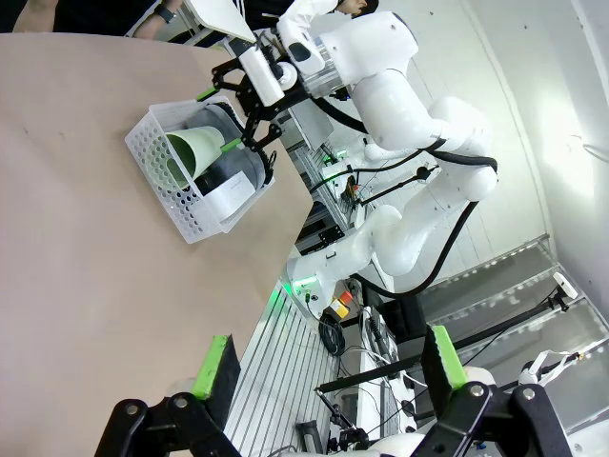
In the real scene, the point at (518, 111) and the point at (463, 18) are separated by 35 in, point to point.
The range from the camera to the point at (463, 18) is 88 in.
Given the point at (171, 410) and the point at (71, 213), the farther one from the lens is the point at (71, 213).
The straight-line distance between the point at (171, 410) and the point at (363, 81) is 19 in.
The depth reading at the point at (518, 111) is 95 in.
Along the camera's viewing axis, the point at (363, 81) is 19 in out.
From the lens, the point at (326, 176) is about 87 in away.
